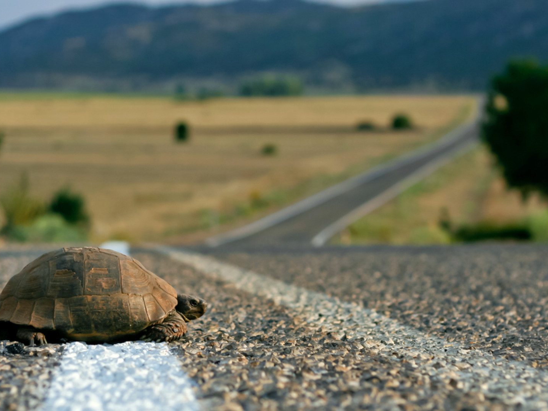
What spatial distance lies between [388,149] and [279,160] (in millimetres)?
17536

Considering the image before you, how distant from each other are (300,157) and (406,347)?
2185 inches

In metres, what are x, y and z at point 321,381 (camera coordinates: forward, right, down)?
(4.19, 0.35, 1.29)

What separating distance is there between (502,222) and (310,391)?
94.6 feet

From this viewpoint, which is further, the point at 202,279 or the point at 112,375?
the point at 202,279

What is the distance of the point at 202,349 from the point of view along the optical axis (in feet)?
16.7

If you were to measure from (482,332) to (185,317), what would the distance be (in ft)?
10.2

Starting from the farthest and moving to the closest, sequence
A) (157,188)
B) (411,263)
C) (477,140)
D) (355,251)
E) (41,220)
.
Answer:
(477,140), (157,188), (41,220), (355,251), (411,263)

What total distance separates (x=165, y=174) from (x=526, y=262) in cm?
3865

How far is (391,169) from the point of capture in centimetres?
5313

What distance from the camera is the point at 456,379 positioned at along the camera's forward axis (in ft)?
14.0

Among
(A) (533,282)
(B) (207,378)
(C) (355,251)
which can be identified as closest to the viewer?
(B) (207,378)

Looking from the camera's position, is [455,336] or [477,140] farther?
[477,140]

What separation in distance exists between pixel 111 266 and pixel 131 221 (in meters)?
26.7

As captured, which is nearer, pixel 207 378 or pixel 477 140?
pixel 207 378

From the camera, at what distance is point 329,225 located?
1230 inches

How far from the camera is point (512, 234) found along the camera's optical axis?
26717mm

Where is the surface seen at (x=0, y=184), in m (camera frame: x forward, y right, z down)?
(40.98, -19.85, -1.51)

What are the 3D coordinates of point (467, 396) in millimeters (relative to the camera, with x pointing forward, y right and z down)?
(3926, 1317, 1297)

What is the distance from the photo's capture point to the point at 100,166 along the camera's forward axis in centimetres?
5229

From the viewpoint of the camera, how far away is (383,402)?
12.5 ft

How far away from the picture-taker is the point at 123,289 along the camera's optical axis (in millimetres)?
5288

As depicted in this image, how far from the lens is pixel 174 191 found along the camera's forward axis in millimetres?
40741
